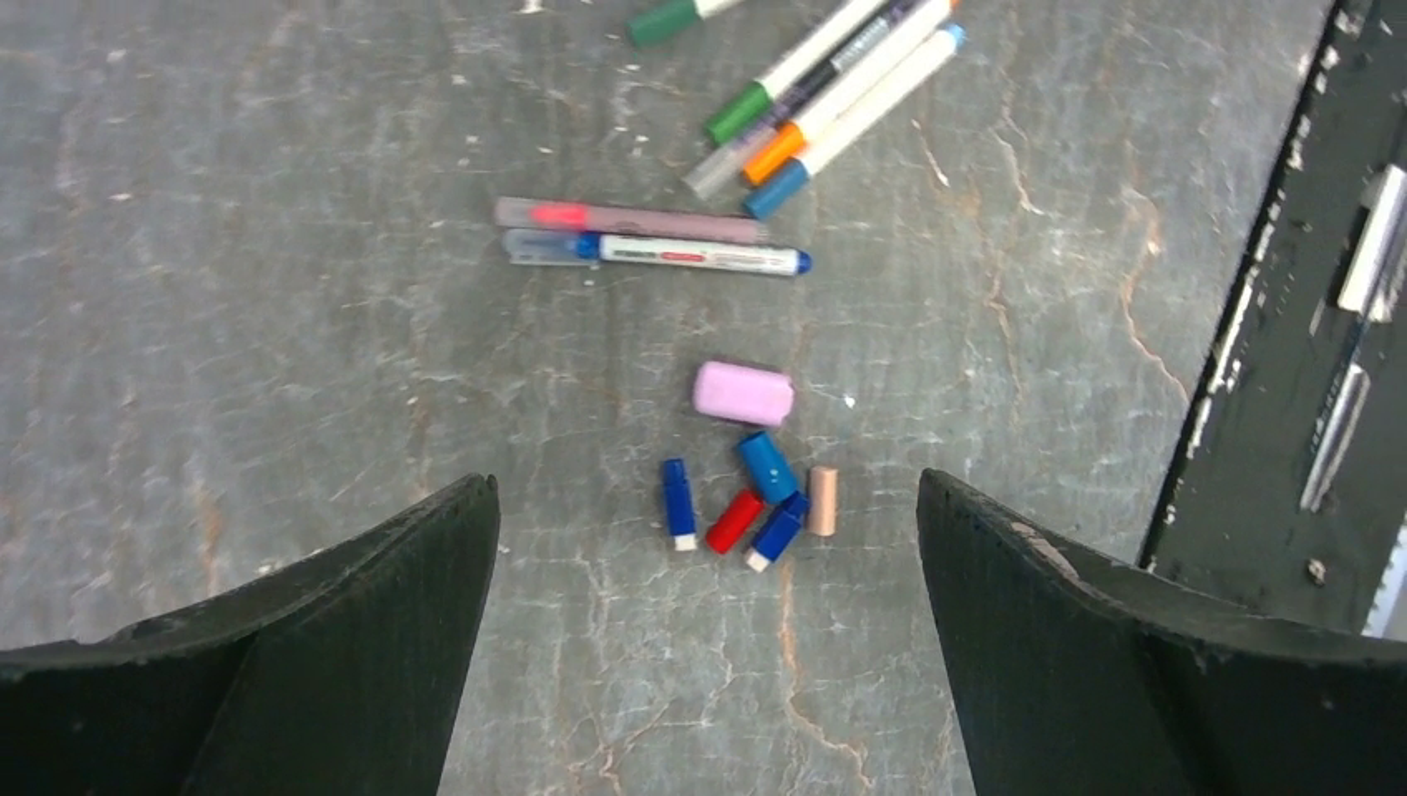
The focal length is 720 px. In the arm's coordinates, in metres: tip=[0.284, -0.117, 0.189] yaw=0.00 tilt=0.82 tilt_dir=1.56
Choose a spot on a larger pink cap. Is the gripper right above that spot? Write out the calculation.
Larger pink cap: at (740, 393)
Where the gripper would land: (706, 418)
Offset right in the image: about 0.015 m
Offset up in the image: about 0.011 m
Image right, in the arm's axes = (cos(yaw), sin(yaw)) = (cos(0.00), sin(0.00)) = (1.000, 0.000)
Image up, in the arm's axes = (-sin(yaw), cos(yaw)) = (0.000, 1.000)
Move = offset right * image right + offset up * image up = 0.015 * (1.000, 0.000) + 0.011 * (0.000, 1.000) = (0.015, 0.011) m
Goal = tip + move = (0.284, -0.117) + (0.015, 0.011) = (0.299, -0.106) m
Length of the move = sqrt(0.015^2 + 0.011^2) = 0.019 m
Lined up (within 0.02 m)? 0.019 < 0.02, so yes
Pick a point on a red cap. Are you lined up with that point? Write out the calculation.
Red cap: at (745, 506)
Where the gripper would land: (706, 418)
Offset right in the image: about 0.018 m
Offset up in the image: about -0.041 m
Image right, in the arm's axes = (cos(yaw), sin(yaw)) = (cos(0.00), sin(0.00)) = (1.000, 0.000)
Image up, in the arm's axes = (-sin(yaw), cos(yaw)) = (0.000, 1.000)
Move = offset right * image right + offset up * image up = 0.018 * (1.000, 0.000) + (-0.041) * (0.000, 1.000) = (0.018, -0.041) m
Goal = tip + move = (0.284, -0.117) + (0.018, -0.041) = (0.302, -0.158) m
Length of the move = sqrt(0.018^2 + (-0.041)^2) = 0.045 m
Lined up (within 0.02 m)? 0.045 >= 0.02, so no
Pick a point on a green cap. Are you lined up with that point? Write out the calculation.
Green cap: at (749, 103)
Where the gripper would land: (706, 418)
Offset right in the image: about 0.020 m
Offset up in the image: about 0.137 m
Image right, in the arm's axes = (cos(yaw), sin(yaw)) = (cos(0.00), sin(0.00)) = (1.000, 0.000)
Image up, in the arm's axes = (-sin(yaw), cos(yaw)) = (0.000, 1.000)
Move = offset right * image right + offset up * image up = 0.020 * (1.000, 0.000) + 0.137 * (0.000, 1.000) = (0.020, 0.137) m
Goal = tip + move = (0.284, -0.117) + (0.020, 0.137) = (0.304, 0.020) m
Length of the move = sqrt(0.020^2 + 0.137^2) = 0.138 m
Lined up (within 0.02 m)? 0.138 >= 0.02, so no
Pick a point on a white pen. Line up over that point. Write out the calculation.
White pen: at (540, 247)
Where the gripper would land: (706, 418)
Offset right in the image: about -0.072 m
Offset up in the image: about 0.076 m
Image right, in the arm's axes = (cos(yaw), sin(yaw)) = (cos(0.00), sin(0.00)) = (1.000, 0.000)
Image up, in the arm's axes = (-sin(yaw), cos(yaw)) = (0.000, 1.000)
Move = offset right * image right + offset up * image up = -0.072 * (1.000, 0.000) + 0.076 * (0.000, 1.000) = (-0.072, 0.076) m
Goal = tip + move = (0.284, -0.117) + (-0.072, 0.076) = (0.212, -0.041) m
Length of the move = sqrt((-0.072)^2 + 0.076^2) = 0.105 m
Lined up before moving (within 0.02 m)? 0.105 >= 0.02, so no
